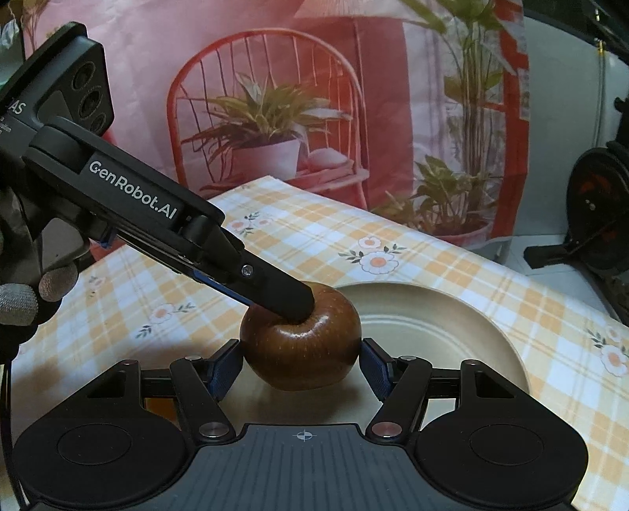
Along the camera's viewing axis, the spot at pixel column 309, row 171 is 60.1cm out.
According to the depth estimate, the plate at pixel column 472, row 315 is 18.3cm from the camera.
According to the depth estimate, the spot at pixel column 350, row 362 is 12.8cm from the camera.
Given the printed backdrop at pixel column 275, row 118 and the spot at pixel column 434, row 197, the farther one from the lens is the spot at pixel column 434, row 197.
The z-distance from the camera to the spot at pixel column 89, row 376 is 22.0cm.
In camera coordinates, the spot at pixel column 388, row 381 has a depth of 9.4cm.
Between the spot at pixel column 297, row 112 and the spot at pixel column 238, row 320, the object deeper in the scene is the spot at pixel column 297, row 112.
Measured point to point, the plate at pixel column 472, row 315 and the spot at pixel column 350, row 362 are 11.5cm apart.
